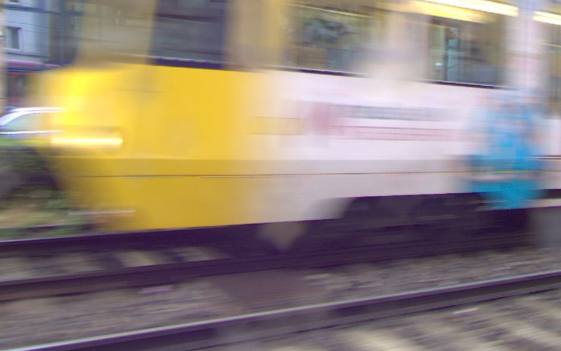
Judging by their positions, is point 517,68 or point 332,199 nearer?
point 332,199

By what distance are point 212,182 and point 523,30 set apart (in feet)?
15.0

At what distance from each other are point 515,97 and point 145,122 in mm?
4257

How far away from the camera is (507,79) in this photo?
7.07 metres

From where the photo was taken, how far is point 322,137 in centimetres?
575

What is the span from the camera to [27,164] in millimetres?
7731

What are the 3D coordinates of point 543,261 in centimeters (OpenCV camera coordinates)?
(292, 91, 695)

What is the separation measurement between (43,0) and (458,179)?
15.8 meters

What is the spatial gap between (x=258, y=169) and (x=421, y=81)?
205 centimetres

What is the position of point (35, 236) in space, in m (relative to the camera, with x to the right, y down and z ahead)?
(-3.12, 0.75, 7.87)

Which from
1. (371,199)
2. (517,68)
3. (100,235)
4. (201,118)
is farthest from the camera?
(517,68)

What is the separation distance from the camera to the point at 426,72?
20.8 ft

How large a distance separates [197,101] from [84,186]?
1.55m

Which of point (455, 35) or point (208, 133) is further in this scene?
point (455, 35)

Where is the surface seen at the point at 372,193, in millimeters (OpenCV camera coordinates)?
(911, 165, 6167)

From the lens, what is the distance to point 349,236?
21.7 ft

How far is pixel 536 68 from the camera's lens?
7.45m

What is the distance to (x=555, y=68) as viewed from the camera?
7.43 metres

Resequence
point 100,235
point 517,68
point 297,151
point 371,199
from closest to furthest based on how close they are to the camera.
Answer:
point 297,151, point 371,199, point 100,235, point 517,68

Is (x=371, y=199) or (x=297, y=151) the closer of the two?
(x=297, y=151)

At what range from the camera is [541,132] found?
736cm

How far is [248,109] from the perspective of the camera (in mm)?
5364

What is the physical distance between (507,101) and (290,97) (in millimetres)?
2951
